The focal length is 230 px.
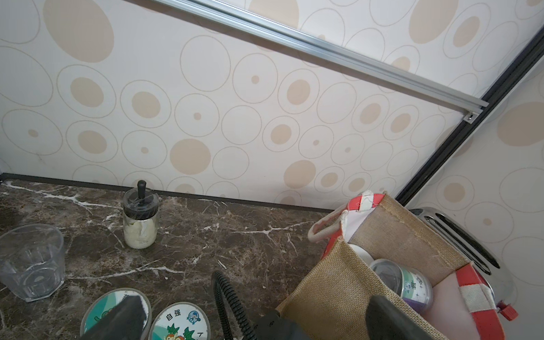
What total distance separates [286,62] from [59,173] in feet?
1.963

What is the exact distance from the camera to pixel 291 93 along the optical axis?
0.569m

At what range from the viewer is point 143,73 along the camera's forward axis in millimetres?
459

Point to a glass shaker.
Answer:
(140, 219)

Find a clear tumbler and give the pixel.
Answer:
[25, 262]

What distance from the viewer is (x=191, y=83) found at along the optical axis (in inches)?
19.51

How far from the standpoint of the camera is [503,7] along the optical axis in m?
0.566

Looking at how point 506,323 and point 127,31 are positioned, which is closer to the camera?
point 127,31

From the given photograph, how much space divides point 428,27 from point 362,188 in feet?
1.502

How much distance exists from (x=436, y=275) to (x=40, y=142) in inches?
33.95

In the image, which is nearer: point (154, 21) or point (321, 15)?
point (154, 21)

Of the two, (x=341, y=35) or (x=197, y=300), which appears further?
(x=341, y=35)

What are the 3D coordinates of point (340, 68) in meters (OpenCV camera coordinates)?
(0.157, -0.222, 0.561)

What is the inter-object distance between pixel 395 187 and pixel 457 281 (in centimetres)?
49.1

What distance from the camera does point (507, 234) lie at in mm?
636

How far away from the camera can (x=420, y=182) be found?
0.835 meters

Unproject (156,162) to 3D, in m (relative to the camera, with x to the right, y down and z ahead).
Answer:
(-0.304, -0.017, 0.579)

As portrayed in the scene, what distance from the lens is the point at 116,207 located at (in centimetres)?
50.6

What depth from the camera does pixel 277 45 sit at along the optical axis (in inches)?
19.53
